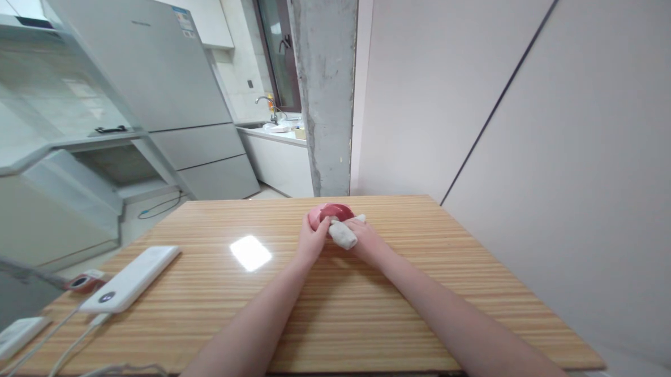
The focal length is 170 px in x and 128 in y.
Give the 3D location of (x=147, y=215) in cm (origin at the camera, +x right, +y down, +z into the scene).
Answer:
(-190.4, 36.2, 169.3)

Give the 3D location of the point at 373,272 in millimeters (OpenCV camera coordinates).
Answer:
(77, 226, 371)

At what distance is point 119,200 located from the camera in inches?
67.72

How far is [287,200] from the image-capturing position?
594 mm

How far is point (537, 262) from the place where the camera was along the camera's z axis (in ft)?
2.10

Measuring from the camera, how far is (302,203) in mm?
595

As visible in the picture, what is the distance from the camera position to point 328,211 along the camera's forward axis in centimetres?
43.7

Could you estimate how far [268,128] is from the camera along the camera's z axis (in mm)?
1194

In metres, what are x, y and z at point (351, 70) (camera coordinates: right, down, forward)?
(0.048, -0.461, 0.497)

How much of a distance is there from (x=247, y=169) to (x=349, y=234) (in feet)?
5.13

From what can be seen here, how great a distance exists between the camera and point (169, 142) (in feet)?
3.63

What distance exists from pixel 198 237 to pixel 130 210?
7.011 ft

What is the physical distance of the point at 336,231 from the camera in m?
0.35

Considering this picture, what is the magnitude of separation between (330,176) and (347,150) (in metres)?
0.23

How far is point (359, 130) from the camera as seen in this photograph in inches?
26.03
